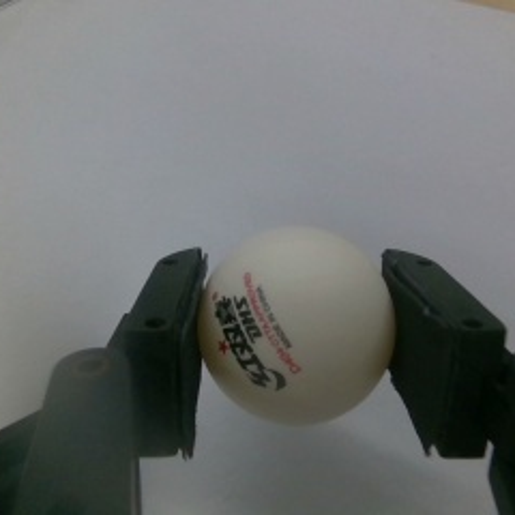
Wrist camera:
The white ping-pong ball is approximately 33 millimetres in width.
